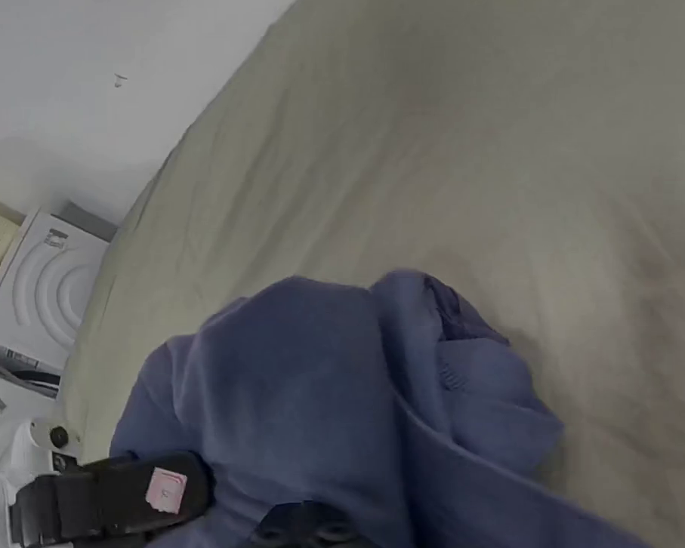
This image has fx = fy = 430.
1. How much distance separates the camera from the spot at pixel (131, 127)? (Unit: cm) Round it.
The depth is 123cm.
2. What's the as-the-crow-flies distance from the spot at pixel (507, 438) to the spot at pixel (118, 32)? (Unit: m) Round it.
They're about 1.31m apart.
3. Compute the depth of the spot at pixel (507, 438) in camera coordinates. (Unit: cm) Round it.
It's about 11cm away.
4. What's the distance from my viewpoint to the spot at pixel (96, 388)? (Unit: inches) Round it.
Roughly 23in.
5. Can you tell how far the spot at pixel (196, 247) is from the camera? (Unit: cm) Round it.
About 44cm from the camera.
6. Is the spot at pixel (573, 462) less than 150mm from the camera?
Yes.
